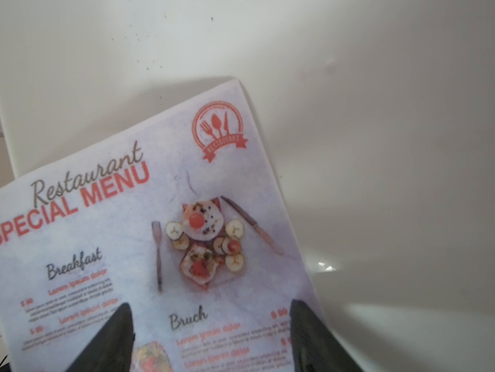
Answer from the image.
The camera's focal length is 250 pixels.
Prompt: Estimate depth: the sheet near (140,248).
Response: Estimated at 0.105 m.

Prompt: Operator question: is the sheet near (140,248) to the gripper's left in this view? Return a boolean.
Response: true

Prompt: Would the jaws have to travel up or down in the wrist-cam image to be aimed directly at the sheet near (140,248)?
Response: Go up to aim at the sheet near (140,248).

